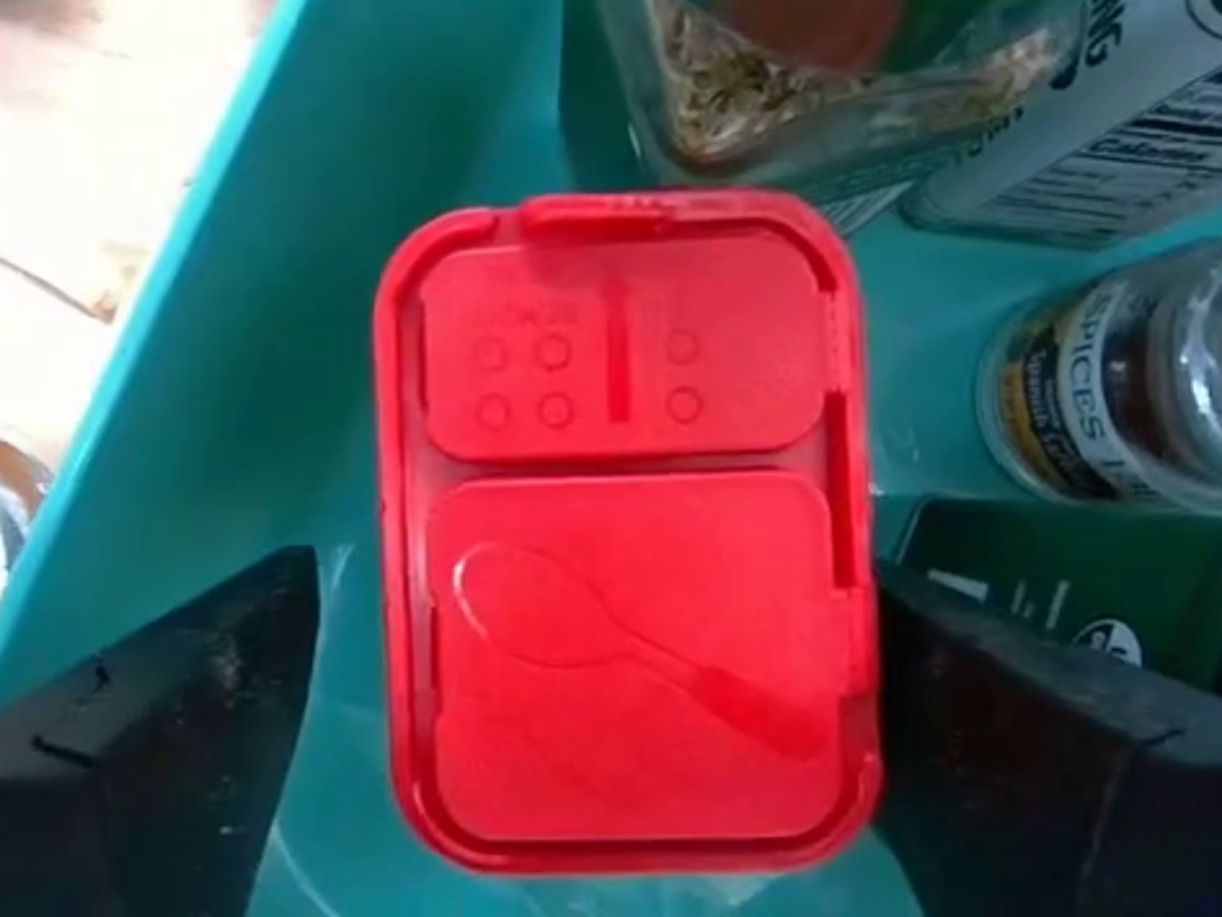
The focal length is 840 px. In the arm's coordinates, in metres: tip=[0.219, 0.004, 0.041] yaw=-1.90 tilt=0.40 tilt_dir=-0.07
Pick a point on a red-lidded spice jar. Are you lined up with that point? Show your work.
Red-lidded spice jar: at (621, 525)
Going straight down, the gripper lands at: (582, 586)
Offset right in the image ≈ 0.004 m
Offset up in the image ≈ 0.010 m
Image right, in the arm's axes = (cos(yaw), sin(yaw)) = (cos(-1.90), sin(-1.90)) = (-0.323, -0.946)
Image up, in the arm's axes = (-sin(yaw), cos(yaw)) = (0.946, -0.323)
Move = offset right × image right + offset up × image up = 0.004 × (-0.323, -0.946) + 0.010 × (0.946, -0.323) = (0.008, -0.007) m
Target = tip + move = (0.219, 0.004) + (0.008, -0.007) = (0.227, -0.003) m
Length of the move = √(0.008² + (-0.007)²) = 0.011 m
Lined up (within 0.02 m)? 0.011 < 0.02, so yes
